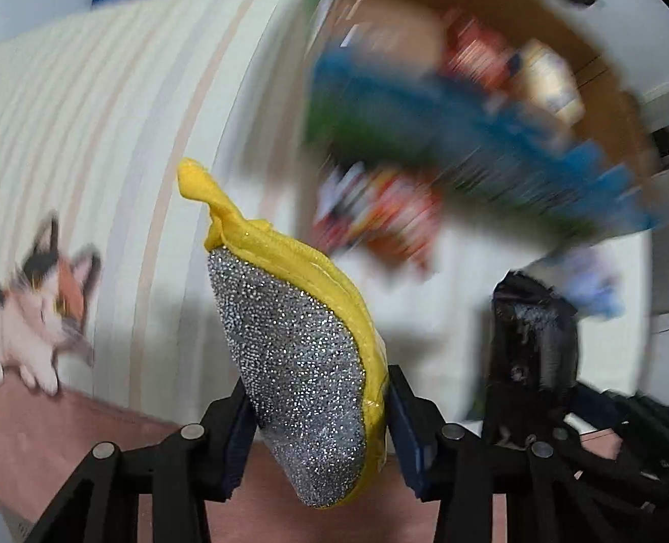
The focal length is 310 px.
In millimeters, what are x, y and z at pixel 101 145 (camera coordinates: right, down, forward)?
(-200, -114, 200)

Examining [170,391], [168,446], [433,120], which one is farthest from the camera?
[170,391]

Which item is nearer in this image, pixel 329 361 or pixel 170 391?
pixel 329 361

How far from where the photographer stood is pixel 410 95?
0.151m

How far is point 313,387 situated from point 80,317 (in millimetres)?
219

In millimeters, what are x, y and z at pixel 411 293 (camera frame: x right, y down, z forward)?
(58, 16, 232)

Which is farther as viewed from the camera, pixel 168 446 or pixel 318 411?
pixel 318 411

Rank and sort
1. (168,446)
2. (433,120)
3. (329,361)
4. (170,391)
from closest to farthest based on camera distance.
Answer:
(168,446)
(329,361)
(433,120)
(170,391)

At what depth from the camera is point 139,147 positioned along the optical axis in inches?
8.11

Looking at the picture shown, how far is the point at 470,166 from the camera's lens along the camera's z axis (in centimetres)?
21.1

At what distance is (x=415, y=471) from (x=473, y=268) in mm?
209

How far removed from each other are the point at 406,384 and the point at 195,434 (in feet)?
0.223

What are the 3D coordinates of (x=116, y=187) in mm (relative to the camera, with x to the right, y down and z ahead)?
(-173, -70, 200)

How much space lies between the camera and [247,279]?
8.4 centimetres

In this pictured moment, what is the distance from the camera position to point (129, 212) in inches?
7.90

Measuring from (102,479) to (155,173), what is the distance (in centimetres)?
22.1

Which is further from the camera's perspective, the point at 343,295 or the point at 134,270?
the point at 134,270

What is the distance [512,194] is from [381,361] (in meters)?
0.220

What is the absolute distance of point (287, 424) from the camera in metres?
0.089

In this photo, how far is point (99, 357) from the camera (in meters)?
0.186

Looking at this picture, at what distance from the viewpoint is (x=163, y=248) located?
8.00 inches

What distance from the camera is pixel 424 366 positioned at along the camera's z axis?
0.229 meters

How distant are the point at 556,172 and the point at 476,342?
0.152m
